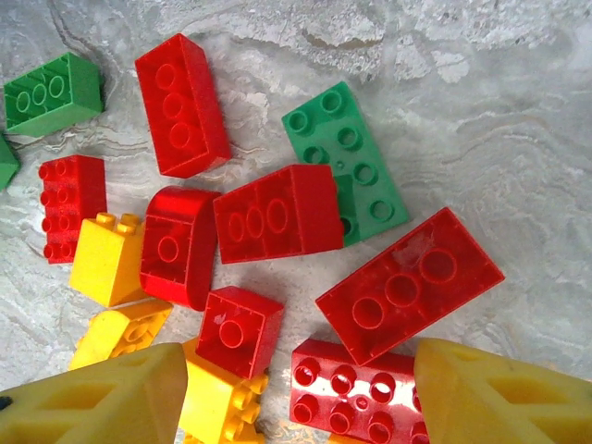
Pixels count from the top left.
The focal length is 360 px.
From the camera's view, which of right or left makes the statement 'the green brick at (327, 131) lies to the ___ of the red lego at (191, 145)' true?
right
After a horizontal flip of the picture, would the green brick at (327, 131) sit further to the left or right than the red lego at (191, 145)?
left
